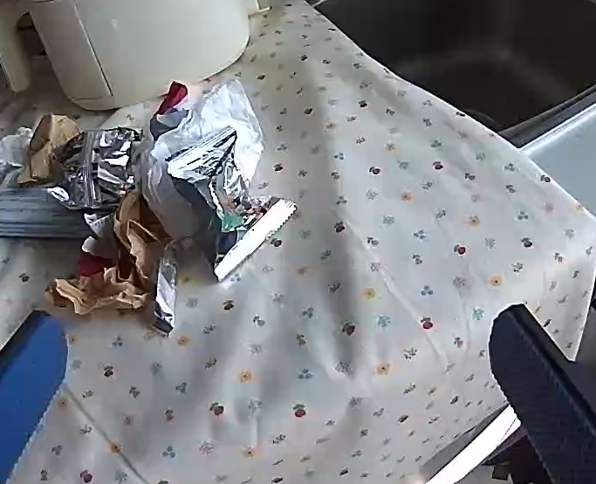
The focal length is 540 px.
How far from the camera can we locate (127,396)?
0.308m

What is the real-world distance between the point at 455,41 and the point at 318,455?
0.583 m

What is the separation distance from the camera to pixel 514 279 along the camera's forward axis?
1.039 ft

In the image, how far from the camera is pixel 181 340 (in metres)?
0.327

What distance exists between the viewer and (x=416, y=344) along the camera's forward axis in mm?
303

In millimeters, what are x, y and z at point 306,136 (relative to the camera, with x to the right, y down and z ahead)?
(7, -82, 415)

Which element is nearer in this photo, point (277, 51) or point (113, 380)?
point (113, 380)

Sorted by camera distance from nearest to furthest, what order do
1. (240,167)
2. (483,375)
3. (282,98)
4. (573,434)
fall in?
(573,434) → (483,375) → (240,167) → (282,98)

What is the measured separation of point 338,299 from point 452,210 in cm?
10.0

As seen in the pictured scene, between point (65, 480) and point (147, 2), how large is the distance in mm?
373

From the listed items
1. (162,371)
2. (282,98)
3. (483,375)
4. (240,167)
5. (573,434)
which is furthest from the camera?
(282,98)

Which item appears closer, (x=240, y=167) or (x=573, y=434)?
(x=573, y=434)

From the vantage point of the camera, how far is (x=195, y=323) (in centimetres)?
33.5

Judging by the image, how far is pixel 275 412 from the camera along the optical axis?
0.289m

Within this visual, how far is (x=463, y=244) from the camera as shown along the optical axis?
1.097ft

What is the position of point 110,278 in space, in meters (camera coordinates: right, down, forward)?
(-0.120, 0.026, 0.332)

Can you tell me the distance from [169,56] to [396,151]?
227 mm

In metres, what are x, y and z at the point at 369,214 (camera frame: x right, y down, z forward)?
(0.048, -0.018, 0.355)

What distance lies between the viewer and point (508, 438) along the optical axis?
90.0 centimetres

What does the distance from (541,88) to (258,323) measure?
512mm

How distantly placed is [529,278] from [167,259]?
22.9 cm

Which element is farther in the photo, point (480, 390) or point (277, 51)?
point (277, 51)

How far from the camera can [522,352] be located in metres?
0.101
